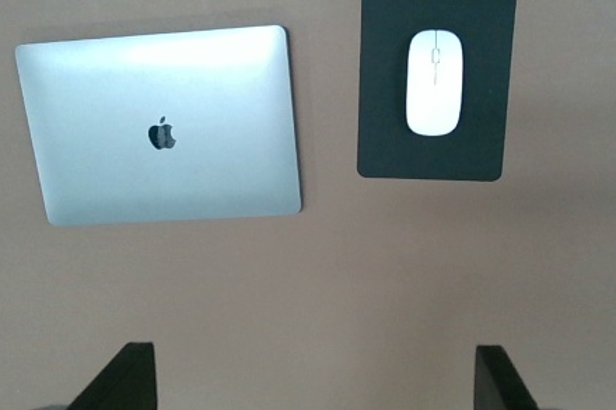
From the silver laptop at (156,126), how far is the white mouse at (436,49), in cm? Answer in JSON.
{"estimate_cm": 32.2}

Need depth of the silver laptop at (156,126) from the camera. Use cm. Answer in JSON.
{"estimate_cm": 61.3}

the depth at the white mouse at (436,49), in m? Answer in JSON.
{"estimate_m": 0.572}

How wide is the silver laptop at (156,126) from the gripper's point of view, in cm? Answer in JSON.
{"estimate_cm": 21.1}

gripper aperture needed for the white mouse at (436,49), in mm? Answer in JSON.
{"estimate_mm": 59}

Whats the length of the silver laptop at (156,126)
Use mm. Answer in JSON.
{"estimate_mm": 304}

